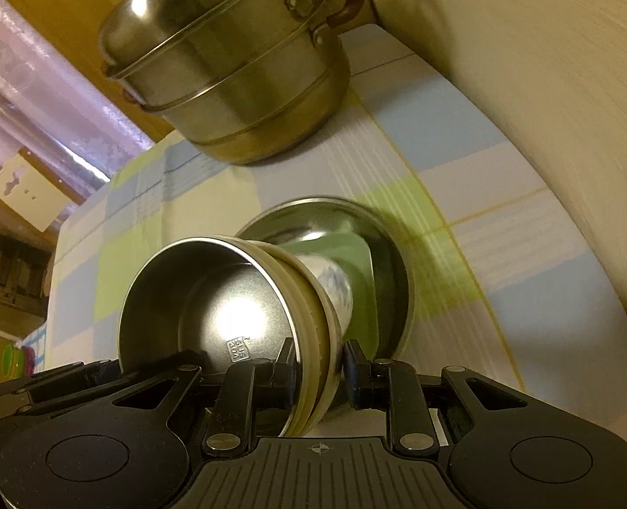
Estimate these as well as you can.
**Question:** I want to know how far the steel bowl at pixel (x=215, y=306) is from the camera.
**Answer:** 17.0cm

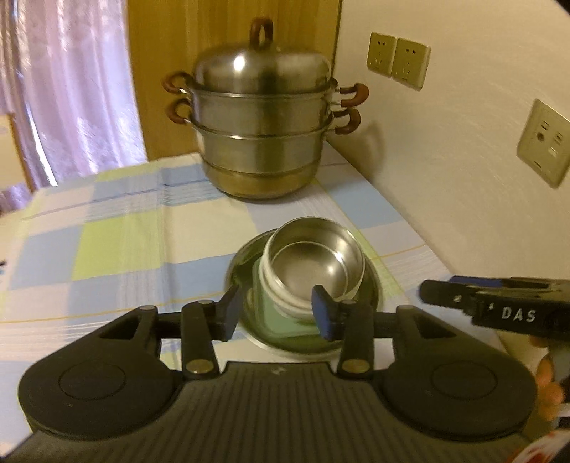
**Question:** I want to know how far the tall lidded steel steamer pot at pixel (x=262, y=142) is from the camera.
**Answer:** 42.5cm

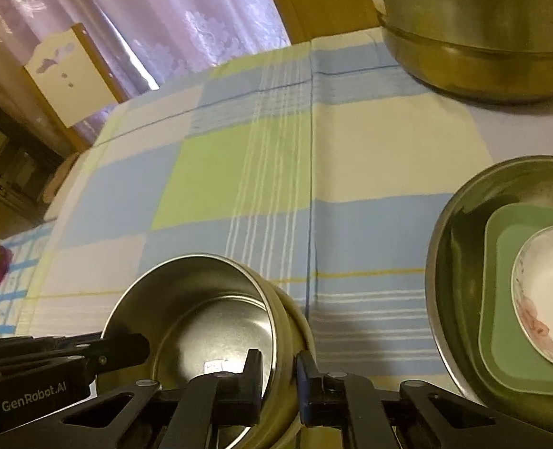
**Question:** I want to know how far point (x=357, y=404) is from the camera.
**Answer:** 7.6cm

